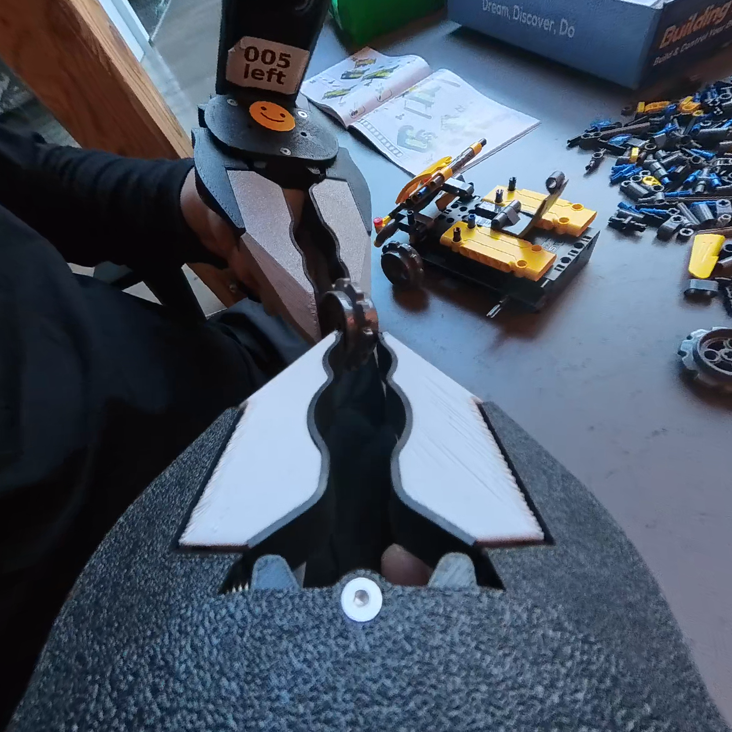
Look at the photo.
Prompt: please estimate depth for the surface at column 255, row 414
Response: approximately 3.6 in

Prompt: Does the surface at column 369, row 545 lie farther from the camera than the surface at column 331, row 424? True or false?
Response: false

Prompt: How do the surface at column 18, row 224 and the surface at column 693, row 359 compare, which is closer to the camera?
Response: the surface at column 693, row 359

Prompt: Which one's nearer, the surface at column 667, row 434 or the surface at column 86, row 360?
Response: the surface at column 667, row 434

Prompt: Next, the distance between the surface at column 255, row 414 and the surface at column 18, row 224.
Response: approximately 12.6 in

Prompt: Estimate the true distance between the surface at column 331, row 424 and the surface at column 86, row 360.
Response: approximately 7.0 in

